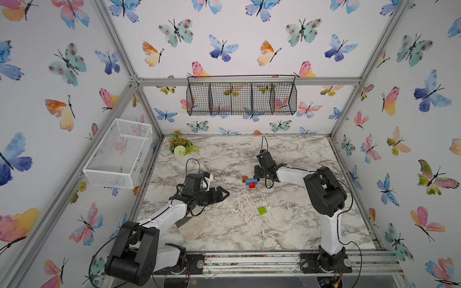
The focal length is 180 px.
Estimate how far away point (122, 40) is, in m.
0.82
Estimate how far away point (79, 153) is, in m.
0.63
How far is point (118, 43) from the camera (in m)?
0.80
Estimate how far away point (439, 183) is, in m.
0.59
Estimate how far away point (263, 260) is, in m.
0.78
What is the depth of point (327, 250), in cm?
64.3
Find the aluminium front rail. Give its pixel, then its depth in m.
(376, 263), 0.766 m
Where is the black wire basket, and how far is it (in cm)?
(215, 94), 99.9 cm
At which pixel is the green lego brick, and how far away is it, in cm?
(262, 210), 89.1 cm
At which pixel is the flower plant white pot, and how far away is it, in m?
(183, 149), 0.940 m
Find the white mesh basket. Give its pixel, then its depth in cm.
(121, 151), 88.8 cm
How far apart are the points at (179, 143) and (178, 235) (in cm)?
45.8
